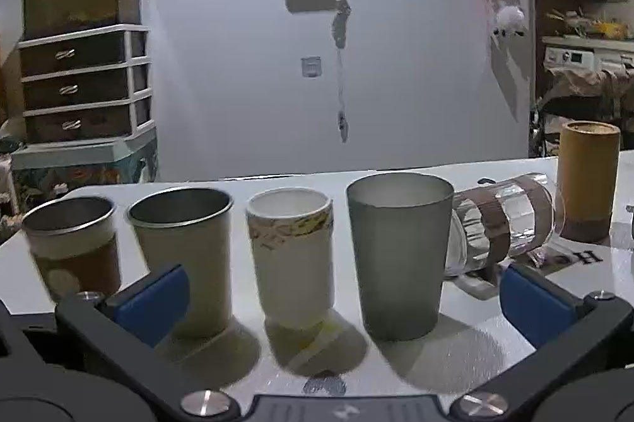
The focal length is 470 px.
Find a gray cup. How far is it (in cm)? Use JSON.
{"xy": [400, 213], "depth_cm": 29.4}
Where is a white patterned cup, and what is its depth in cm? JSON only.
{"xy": [287, 222], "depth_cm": 30.7}
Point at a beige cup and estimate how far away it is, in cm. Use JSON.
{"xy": [589, 145], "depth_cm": 42.8}
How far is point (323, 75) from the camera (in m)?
1.274
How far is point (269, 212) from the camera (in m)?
0.332
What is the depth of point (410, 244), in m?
0.301
